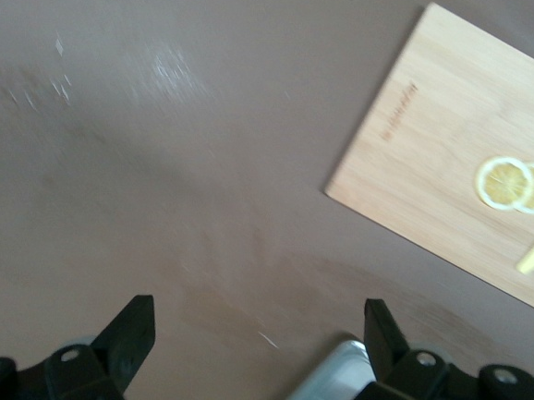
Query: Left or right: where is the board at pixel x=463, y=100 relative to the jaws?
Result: Right.
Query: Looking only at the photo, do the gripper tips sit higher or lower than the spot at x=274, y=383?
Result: Higher.
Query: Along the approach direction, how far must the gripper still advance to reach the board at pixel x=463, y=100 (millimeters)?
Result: 244 mm.
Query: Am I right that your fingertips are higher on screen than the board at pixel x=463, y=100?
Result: No.
